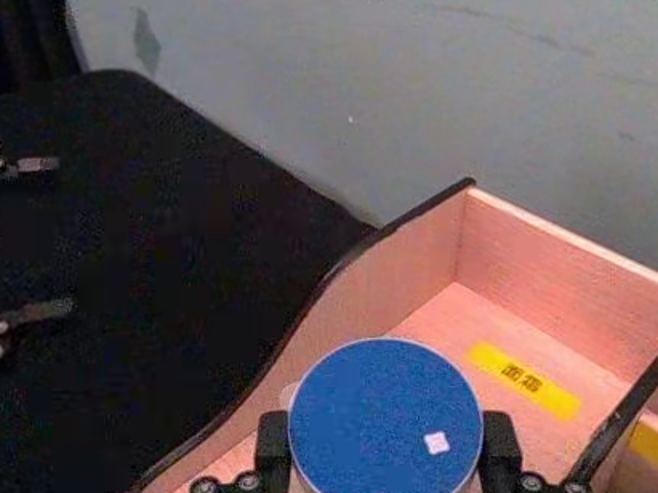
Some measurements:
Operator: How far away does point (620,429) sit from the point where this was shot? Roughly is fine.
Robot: 183 mm
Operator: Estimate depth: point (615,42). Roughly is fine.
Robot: 283 mm
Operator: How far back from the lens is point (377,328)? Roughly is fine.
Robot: 277 mm
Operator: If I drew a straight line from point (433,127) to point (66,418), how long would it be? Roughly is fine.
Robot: 277 mm
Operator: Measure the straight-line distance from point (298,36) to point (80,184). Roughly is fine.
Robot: 232 mm
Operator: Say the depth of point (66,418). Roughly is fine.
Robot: 357 mm
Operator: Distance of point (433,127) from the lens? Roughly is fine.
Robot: 402 mm
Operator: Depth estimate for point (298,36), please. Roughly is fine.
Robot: 474 mm
